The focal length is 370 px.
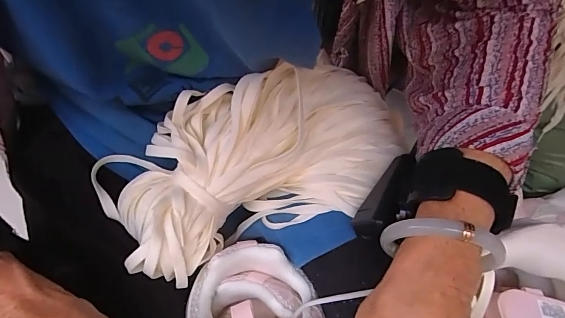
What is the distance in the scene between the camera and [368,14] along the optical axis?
30.5 centimetres

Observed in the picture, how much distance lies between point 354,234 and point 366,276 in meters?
0.031

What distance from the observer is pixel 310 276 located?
29.6 cm

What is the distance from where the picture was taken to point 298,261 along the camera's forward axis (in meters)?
0.300

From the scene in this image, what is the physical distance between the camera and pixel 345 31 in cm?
31.9

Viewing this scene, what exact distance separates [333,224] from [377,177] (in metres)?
0.053

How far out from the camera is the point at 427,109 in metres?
0.275

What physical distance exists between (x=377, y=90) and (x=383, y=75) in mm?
32

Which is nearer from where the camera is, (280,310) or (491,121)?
(491,121)

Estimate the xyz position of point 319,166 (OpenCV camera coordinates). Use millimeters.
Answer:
(31, 6, 309)

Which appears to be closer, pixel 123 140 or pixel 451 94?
pixel 451 94

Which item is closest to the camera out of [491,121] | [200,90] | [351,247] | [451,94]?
[491,121]

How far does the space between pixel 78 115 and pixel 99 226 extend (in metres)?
0.096

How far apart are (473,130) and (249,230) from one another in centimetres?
18.9

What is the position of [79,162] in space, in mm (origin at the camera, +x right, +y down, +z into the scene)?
(-172, 3, 315)

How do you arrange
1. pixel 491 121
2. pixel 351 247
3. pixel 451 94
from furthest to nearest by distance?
pixel 351 247, pixel 451 94, pixel 491 121

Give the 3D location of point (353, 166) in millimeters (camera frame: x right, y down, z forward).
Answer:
(58, 6, 307)

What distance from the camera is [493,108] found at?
225mm

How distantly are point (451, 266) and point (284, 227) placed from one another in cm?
14.1

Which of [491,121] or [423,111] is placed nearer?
[491,121]

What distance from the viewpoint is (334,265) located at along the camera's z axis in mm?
281

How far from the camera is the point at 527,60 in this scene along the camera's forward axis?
232mm

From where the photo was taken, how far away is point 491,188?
21.2 cm
